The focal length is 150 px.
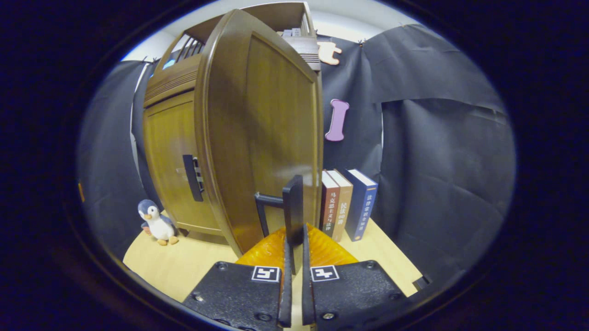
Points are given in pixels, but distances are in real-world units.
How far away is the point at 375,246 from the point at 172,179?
0.743 meters

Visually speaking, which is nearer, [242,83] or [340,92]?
[242,83]

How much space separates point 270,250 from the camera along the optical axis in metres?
0.093

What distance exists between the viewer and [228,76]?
86mm

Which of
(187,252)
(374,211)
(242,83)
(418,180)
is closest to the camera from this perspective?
(242,83)

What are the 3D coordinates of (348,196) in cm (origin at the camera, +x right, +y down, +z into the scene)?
(15.7, 9.0, 40.7)

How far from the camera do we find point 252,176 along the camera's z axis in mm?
136

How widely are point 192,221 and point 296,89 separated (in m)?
0.552

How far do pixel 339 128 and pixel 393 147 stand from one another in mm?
386

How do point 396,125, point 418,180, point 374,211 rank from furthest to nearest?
point 374,211, point 396,125, point 418,180

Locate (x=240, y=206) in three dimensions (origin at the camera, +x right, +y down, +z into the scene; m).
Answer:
(-0.050, 0.039, 0.123)

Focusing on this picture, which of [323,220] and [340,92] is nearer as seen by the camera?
[323,220]

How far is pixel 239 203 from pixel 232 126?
75mm

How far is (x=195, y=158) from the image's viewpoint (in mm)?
311

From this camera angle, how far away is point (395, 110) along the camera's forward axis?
2.273 feet

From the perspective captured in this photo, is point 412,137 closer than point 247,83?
No

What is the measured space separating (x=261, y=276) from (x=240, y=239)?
0.073 metres

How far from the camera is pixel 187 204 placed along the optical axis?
0.369 metres

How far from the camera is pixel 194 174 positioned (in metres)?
0.297

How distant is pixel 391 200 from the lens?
810 mm

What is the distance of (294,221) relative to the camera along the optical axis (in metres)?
0.113

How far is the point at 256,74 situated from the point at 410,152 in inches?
32.96

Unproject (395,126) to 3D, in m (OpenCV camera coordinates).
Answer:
(0.630, -0.306, 0.724)
